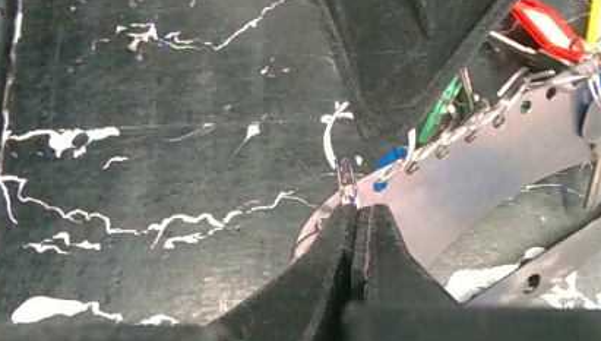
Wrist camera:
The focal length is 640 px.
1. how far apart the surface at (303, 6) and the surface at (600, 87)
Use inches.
5.0
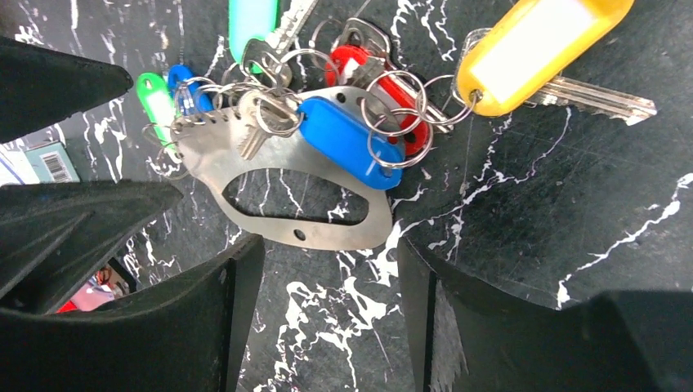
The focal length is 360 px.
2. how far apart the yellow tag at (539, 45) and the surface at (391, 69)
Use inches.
1.9
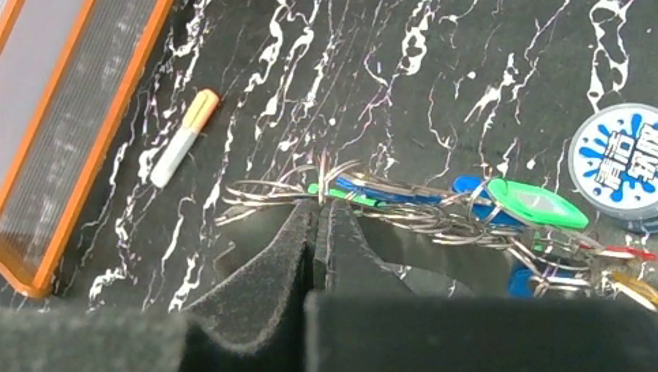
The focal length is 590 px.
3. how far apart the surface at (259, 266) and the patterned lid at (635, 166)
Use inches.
11.2
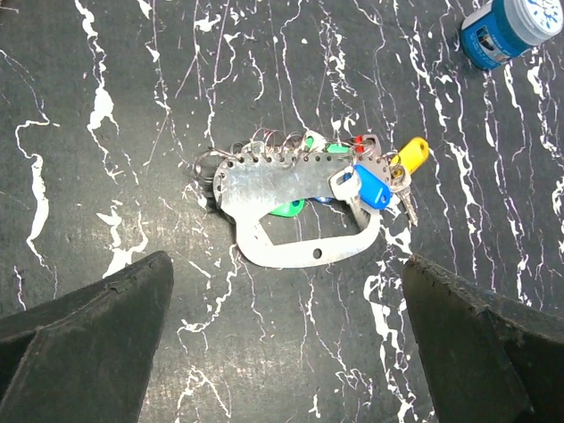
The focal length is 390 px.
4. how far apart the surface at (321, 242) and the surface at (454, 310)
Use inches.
7.5
